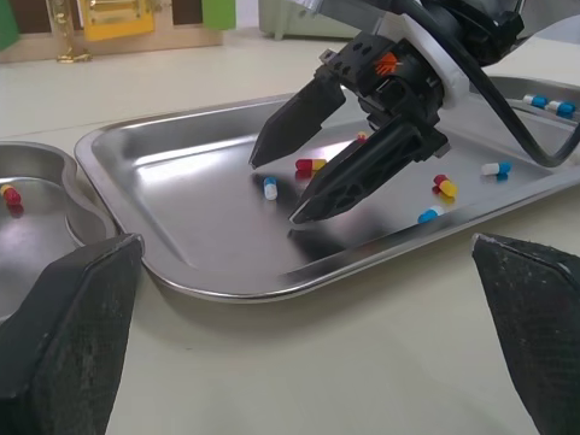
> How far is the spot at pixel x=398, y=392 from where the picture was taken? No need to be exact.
The depth of the spot at pixel x=398, y=392 is 16 centimetres.
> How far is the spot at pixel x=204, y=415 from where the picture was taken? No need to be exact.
The depth of the spot at pixel x=204, y=415 is 14 centimetres.
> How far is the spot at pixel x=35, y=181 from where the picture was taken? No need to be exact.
The depth of the spot at pixel x=35, y=181 is 26 centimetres.
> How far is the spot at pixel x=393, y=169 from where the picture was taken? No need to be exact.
The depth of the spot at pixel x=393, y=169 is 23 centimetres.
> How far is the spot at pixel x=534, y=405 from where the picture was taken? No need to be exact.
The depth of the spot at pixel x=534, y=405 is 8 centimetres.
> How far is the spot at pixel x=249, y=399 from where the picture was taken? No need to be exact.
The depth of the spot at pixel x=249, y=399 is 15 centimetres.
